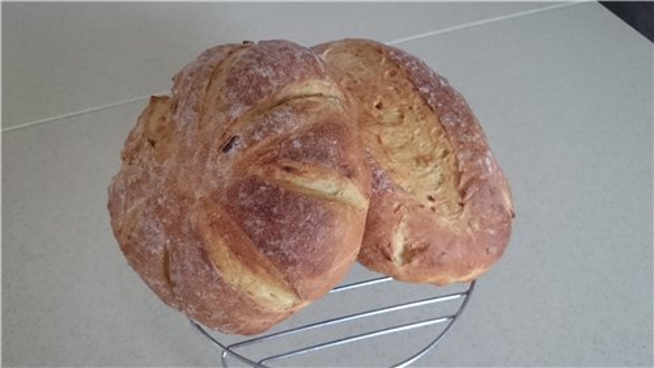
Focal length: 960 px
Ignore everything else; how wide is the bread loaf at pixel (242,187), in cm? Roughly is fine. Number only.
21
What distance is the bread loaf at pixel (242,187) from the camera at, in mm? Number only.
673
